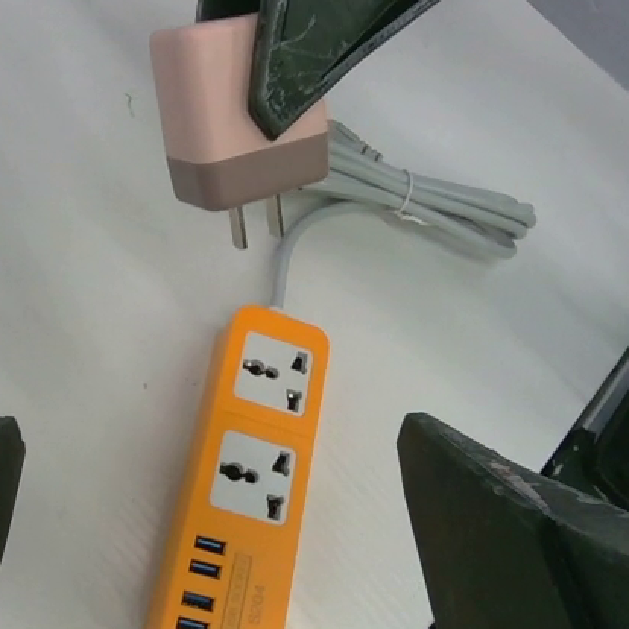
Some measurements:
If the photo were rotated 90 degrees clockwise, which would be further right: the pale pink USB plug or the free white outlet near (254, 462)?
The pale pink USB plug.
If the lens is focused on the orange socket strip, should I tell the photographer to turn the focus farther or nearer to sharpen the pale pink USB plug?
Nearer.
